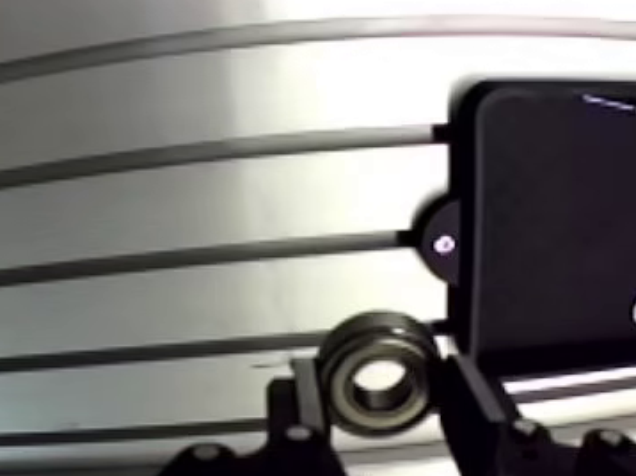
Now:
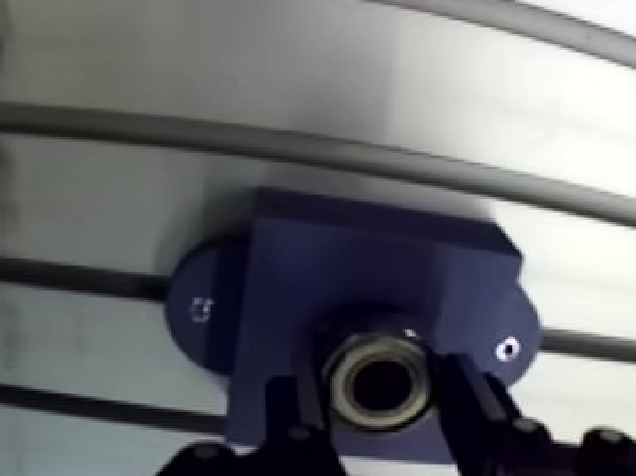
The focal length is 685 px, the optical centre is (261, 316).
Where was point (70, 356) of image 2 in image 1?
out of view
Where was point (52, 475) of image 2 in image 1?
out of view
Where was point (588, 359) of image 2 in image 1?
out of view
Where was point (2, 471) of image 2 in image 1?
out of view
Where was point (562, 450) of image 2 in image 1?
on the gripper
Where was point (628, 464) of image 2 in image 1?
on the gripper
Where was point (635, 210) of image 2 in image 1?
out of view
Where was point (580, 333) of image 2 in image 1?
out of view
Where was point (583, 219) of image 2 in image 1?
out of view
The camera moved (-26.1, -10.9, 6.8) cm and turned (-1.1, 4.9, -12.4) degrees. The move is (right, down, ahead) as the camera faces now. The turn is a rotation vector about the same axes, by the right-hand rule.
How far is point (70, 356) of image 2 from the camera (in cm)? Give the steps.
Same point in image 1: out of view, so can't triangulate
Estimated depth ≈ 22.4 cm
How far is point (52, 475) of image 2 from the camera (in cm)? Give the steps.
Same point in image 1: out of view, so can't triangulate
Estimated depth ≈ 25.0 cm
